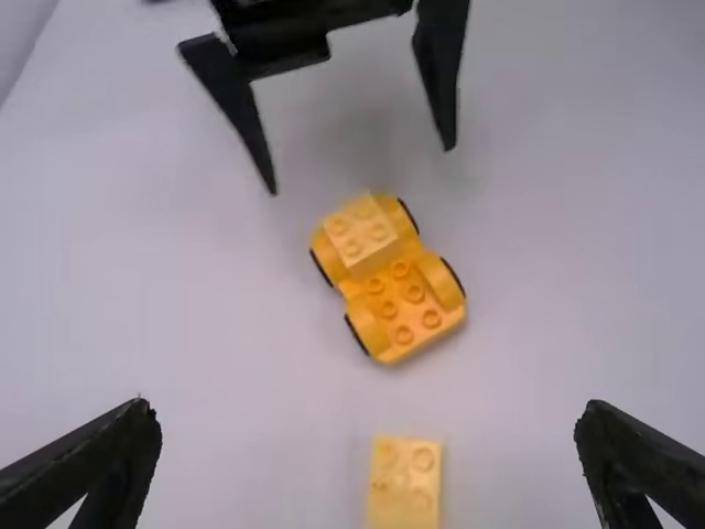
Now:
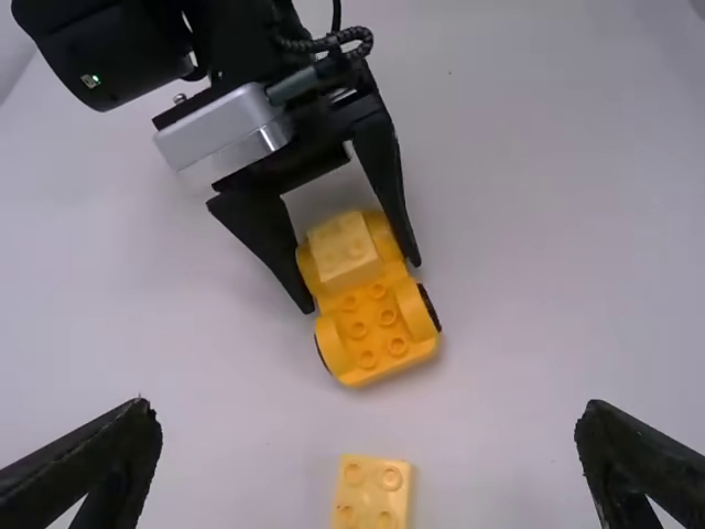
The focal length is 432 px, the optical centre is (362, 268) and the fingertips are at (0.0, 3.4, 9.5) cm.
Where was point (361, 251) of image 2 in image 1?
[383, 233]
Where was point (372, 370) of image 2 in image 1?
[409, 345]
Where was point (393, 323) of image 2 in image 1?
[422, 297]
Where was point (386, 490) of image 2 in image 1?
[420, 470]
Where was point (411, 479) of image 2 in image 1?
[442, 459]
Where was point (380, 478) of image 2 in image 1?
[414, 459]
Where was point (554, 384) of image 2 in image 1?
[576, 365]
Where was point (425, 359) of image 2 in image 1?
[454, 329]
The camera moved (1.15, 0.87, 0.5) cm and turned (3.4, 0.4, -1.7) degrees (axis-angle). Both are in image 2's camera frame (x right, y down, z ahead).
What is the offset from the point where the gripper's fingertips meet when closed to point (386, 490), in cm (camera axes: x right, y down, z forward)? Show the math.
In image 1: (420, 470)
Lens distortion: small
Without the rotation = (420, 470) rotated by (-3.4, -0.4, 1.7) degrees = (412, 504)
Disparity in x = 412 - 386 = 26 px
Pixels from centre = 412 - 362 = 50 px
Depth = (focal length · move right - pixels from centre · move ahead) / disparity = (432 · 1.15 - 50 · 0.5) / 26 = (496.8 - 25) / 26 = 471.8 / 26 = 18.1 cm
Right of the camera = (x - centre x) · depth / focal length = (386 - 362) · 18.1 / 432 = 1.0 cm
Down from the camera = (y - centre y) · depth / focal length = (490 - 268) · 18.1 / 432 = 9.3 cm
From the fingertips = (right, down, depth) - fingertips = (1.0, 9.3, 18.1) - (0.0, 3.4, 9.5) = (1.0, 5.9, 8.6) cm
Between the fingers? no
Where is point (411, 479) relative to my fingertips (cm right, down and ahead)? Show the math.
In image 1: (442, 459)
Lens distortion: small
Without the rotation = (442, 459) rotated by (-3.4, -0.4, 1.7) degrees = (435, 493)
Disparity in x = 435 - 411 = 24 px
Pixels from centre = 435 - 362 = 73 px
Depth = (focal length · move right - pixels from centre · move ahead) / disparity = (432 · 1.15 - 73 · 0.5) / 24 = (496.8 - 36.5) / 24 = 460.3 / 24 = 19.2 cm
Right of the camera = (x - centre x) · depth / focal length = (411 - 362) · 19.2 / 432 = 2.2 cm
Down from the camera = (y - centre y) · depth / focal length = (479 - 268) · 19.2 / 432 = 9.4 cm
From the fingertips = (right, down, depth) - fingertips = (2.2, 9.4, 19.2) - (0.0, 3.4, 9.5) = (2.2, 6.0, 9.7) cm
Between the fingers? no
